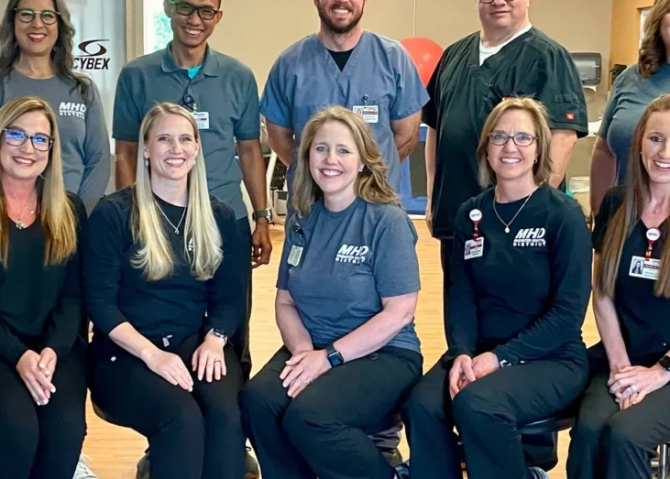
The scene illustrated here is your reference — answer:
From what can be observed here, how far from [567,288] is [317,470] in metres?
0.81

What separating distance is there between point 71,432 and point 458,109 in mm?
1490

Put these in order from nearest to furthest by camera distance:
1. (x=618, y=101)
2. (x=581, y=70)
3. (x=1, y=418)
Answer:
(x=1, y=418) → (x=618, y=101) → (x=581, y=70)

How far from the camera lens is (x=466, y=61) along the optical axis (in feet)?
9.00

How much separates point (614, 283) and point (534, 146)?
0.43 meters

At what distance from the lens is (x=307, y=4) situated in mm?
8531

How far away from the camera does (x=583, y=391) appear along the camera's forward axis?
7.39 ft

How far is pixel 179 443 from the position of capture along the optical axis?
209 cm

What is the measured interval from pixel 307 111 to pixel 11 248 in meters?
1.01

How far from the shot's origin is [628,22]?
804 centimetres

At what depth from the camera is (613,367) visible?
7.42 feet

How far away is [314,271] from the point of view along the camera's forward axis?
2.37 meters

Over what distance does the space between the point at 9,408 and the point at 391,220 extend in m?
1.10

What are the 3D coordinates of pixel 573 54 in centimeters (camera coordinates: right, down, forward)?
(237, -184, 837)

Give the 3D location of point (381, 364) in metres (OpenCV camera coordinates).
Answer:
(0.13, 0.34, 2.31)

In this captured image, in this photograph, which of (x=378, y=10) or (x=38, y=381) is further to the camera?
(x=378, y=10)

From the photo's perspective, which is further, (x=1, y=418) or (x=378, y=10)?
(x=378, y=10)

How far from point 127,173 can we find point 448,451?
4.49 feet

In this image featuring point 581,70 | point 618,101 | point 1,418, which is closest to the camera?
point 1,418

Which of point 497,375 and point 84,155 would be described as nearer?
point 497,375

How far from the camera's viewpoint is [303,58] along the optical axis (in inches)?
109

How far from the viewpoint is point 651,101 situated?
2.55m

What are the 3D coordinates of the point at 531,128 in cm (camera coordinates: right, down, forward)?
(53, -30, 228)
